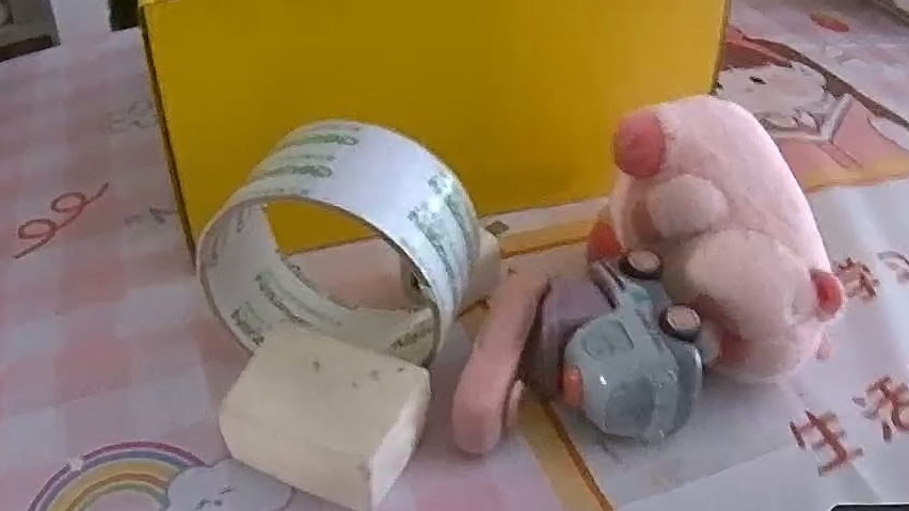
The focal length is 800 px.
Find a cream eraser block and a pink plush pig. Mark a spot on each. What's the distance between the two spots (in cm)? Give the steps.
Cream eraser block: pixel (322, 413), depth ~ 22.9 cm
Pink plush pig: pixel (724, 228), depth ~ 24.0 cm
Difference in the image plane ~ 14.3 cm
Depth difference = 24.0 - 22.9 = 1.1 cm
Total distance = sqrt(difference in the image plane**2 + depth difference**2) = sqrt(14.3**2 + 1.1**2) = 14.3 cm
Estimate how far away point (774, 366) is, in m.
0.239
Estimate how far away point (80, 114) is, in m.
0.437
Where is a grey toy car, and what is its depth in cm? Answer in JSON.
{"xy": [628, 355], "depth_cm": 22.8}
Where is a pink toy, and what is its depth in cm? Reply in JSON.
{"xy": [493, 372], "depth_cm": 24.3}
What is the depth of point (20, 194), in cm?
38.0
